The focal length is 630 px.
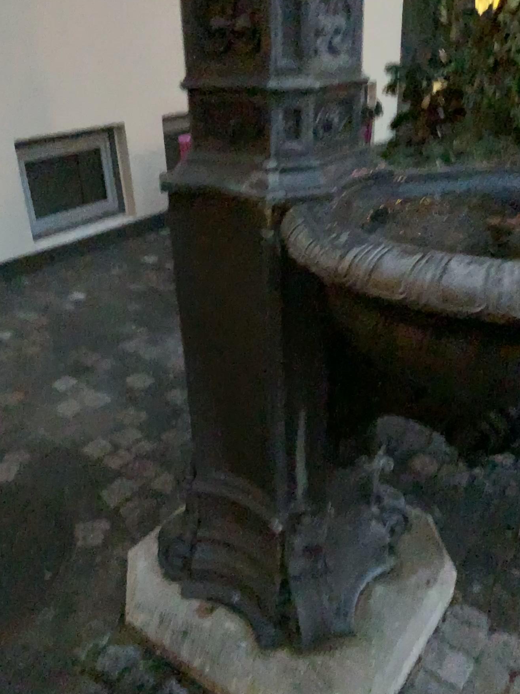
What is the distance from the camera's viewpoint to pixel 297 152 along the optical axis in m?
1.02

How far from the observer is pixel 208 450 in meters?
1.32

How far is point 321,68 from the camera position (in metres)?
1.01

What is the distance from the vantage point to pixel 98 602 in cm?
153

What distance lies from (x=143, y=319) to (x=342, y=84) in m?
1.98

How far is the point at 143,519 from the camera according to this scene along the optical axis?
1771mm

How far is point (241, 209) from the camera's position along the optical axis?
1041 mm

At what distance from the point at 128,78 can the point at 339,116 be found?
304cm

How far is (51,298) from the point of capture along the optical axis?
308cm

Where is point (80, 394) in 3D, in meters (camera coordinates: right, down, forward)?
(-0.66, 0.17, 2.33)

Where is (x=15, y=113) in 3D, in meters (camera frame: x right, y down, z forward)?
(-1.25, -1.19, 3.21)

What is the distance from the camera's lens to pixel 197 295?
118cm

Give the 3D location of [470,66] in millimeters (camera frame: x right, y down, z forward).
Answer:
(863, -1148, 2598)

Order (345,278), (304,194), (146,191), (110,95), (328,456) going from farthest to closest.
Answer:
1. (146,191)
2. (110,95)
3. (328,456)
4. (304,194)
5. (345,278)

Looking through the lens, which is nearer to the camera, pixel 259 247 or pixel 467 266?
pixel 467 266

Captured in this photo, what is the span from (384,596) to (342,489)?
0.27 meters

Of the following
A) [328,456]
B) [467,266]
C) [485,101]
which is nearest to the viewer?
[467,266]

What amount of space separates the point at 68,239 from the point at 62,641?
2.68 metres

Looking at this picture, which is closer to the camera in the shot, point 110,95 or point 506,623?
point 506,623

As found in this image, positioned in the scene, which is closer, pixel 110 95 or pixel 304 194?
pixel 304 194

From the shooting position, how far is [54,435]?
2133mm

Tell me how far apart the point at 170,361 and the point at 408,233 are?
5.03 feet

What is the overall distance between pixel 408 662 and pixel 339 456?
0.48 meters
